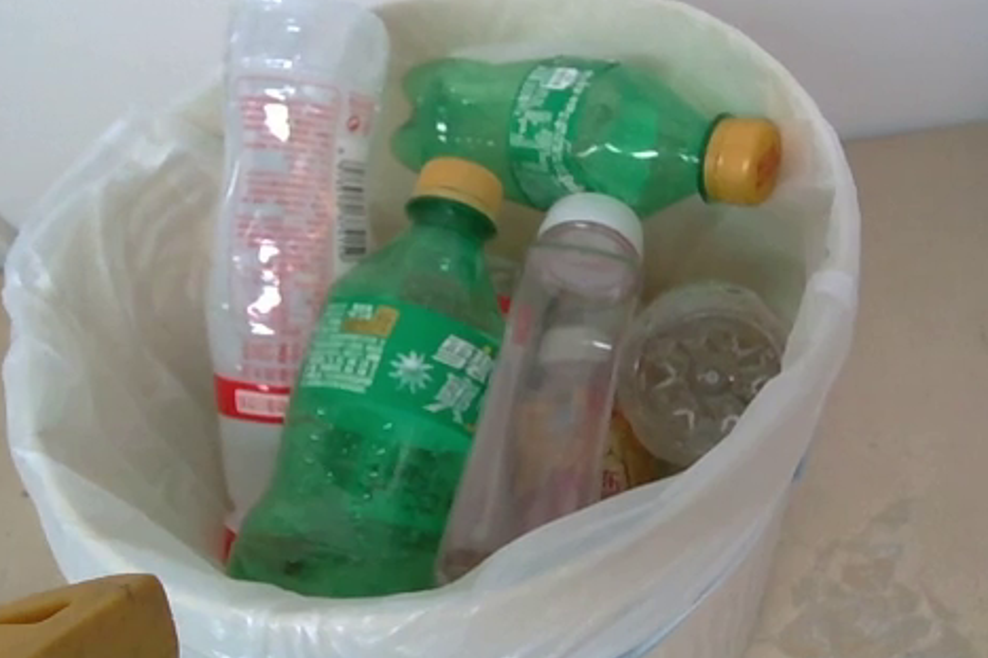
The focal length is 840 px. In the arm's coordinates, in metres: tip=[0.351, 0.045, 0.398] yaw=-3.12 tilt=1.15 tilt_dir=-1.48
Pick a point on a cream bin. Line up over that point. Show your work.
Cream bin: pixel (824, 248)
Spot straight below the gripper: below the image
Error right in the image ~ 0.054 m
Error up in the image ~ 0.136 m
Image right, in the arm's axes = (cos(yaw), sin(yaw)) = (cos(-3.12), sin(-3.12)) = (-1.000, -0.022)
Image up, in the arm's axes = (-sin(yaw), cos(yaw)) = (0.022, -1.000)
Move = error right * image right + error up * image up = 0.054 * (-1.000, -0.022) + 0.136 * (0.022, -1.000) = (-0.051, -0.137) m
Goal = tip + move = (0.351, 0.045) + (-0.051, -0.137) = (0.300, -0.092) m
Length of the move = sqrt((-0.051)**2 + (-0.137)**2) = 0.146 m
Lined up before the move (within 0.02 m)? 0.146 >= 0.02, so no
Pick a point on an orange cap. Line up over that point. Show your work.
Orange cap: pixel (743, 161)
Spot straight below the gripper: below the image
Error right in the image ~ 0.036 m
Error up in the image ~ 0.185 m
Image right, in the arm's axes = (cos(yaw), sin(yaw)) = (cos(-3.12), sin(-3.12)) = (-1.000, -0.022)
Image up, in the arm's axes = (-sin(yaw), cos(yaw)) = (0.022, -1.000)
Move = error right * image right + error up * image up = 0.036 * (-1.000, -0.022) + 0.185 * (0.022, -1.000) = (-0.032, -0.186) m
Goal = tip + move = (0.351, 0.045) + (-0.032, -0.186) = (0.319, -0.141) m
Length of the move = sqrt((-0.032)**2 + (-0.186)**2) = 0.189 m
Lined up before the move (within 0.02 m)? 0.189 >= 0.02, so no
